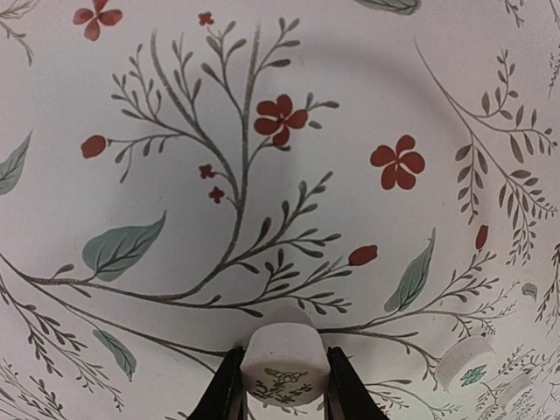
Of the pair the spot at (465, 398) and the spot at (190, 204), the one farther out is the spot at (465, 398).
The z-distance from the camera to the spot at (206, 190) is 7.5cm.
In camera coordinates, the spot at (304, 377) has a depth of 7.5cm.
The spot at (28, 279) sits 7.5cm from the camera.
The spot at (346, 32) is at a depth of 6.7cm.
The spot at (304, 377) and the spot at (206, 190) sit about 5.9cm from each other.
